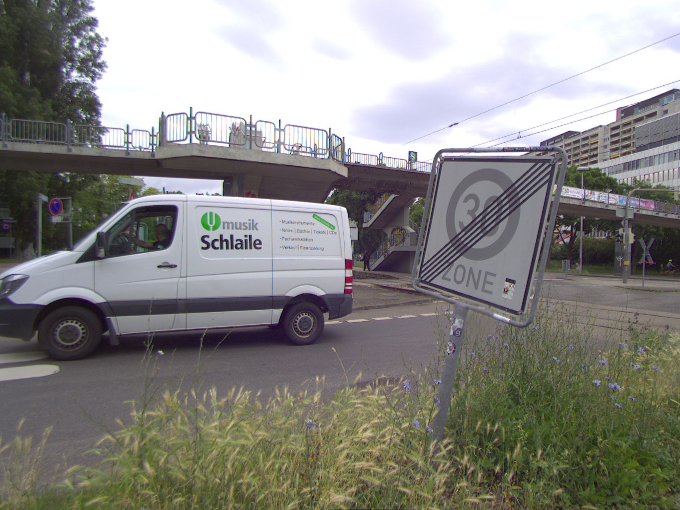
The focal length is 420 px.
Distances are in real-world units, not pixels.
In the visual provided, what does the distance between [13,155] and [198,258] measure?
17.9 meters

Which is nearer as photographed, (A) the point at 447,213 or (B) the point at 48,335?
(A) the point at 447,213

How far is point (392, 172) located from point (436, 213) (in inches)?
874

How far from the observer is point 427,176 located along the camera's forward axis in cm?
2528

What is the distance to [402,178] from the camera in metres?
24.8

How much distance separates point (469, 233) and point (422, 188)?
81.9ft

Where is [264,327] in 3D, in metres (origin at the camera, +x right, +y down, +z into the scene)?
(-1.48, 1.38, 8.33)

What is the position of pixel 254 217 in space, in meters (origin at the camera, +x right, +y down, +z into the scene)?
(-1.36, -0.58, 6.82)

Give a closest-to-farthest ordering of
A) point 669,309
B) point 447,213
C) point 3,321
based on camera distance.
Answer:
1. point 447,213
2. point 3,321
3. point 669,309

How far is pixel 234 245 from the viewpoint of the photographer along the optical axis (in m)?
6.55

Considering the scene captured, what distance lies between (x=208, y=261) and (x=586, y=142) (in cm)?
553

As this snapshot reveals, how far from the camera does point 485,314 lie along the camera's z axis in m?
10.1

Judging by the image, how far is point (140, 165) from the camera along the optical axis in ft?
67.8

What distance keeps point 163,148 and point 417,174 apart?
15796 millimetres

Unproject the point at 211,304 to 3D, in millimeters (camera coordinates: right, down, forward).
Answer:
(-1928, 725, 6489)

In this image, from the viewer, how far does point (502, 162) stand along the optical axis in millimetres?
2261

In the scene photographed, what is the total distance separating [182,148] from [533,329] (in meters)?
10.2

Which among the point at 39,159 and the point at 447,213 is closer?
the point at 447,213

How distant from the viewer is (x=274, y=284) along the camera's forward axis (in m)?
6.85

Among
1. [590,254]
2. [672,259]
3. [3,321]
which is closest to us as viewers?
[3,321]

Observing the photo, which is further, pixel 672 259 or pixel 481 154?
pixel 672 259

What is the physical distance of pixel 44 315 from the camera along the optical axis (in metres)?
5.71

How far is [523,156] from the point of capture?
2.17 metres
